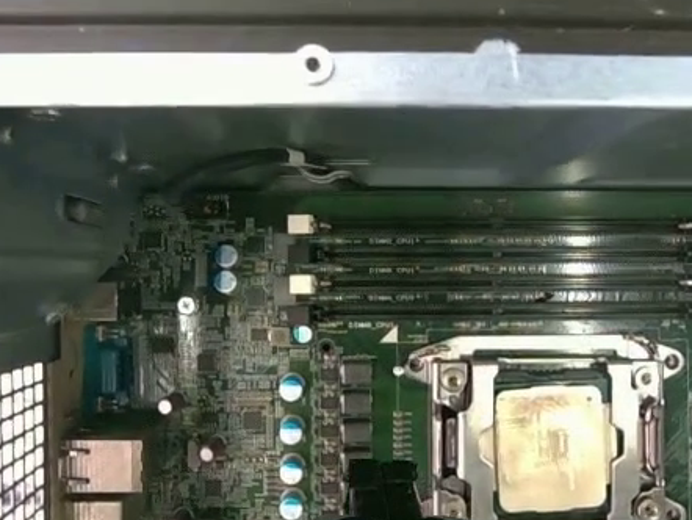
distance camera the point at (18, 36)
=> 0.075 meters
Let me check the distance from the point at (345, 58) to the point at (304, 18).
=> 0.007 meters
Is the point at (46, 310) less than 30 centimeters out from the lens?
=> yes
